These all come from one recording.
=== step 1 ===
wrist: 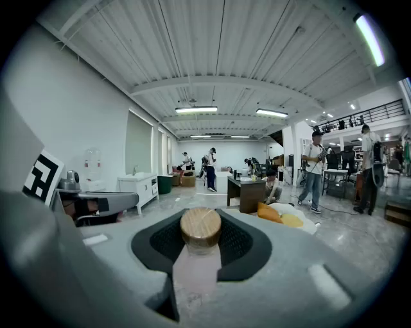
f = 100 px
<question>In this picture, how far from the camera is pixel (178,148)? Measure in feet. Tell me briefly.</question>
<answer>It's roughly 17 feet from the lens.</answer>
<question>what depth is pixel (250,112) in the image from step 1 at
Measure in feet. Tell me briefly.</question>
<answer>Maybe 10 feet.</answer>
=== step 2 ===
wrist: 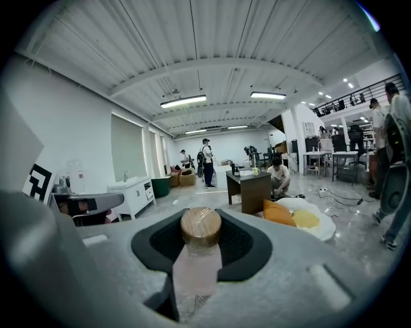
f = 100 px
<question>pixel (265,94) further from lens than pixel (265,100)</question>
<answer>No.</answer>
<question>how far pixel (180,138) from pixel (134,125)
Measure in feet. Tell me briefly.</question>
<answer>Roughly 8 feet.</answer>
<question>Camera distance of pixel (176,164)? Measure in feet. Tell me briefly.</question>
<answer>That's 18 feet.</answer>
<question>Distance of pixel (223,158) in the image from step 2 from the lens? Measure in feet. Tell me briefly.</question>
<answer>Maybe 16 feet.</answer>
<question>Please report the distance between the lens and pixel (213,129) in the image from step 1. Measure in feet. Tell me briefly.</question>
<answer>Approximately 16 feet.</answer>
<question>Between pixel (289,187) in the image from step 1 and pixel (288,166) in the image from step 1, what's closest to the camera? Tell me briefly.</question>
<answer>Should be pixel (289,187) in the image from step 1.</answer>
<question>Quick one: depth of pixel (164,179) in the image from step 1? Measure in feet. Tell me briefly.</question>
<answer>The camera is 10 feet from pixel (164,179) in the image from step 1.</answer>
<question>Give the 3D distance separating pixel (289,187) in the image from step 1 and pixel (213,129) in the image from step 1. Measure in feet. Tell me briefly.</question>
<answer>15 feet</answer>
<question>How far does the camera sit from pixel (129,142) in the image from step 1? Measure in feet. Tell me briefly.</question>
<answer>7 feet.</answer>
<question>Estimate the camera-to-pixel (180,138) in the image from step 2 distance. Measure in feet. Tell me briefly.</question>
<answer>I'd estimate 17 feet.</answer>
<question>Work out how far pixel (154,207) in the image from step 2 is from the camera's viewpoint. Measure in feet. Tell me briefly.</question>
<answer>7 feet, roughly.</answer>
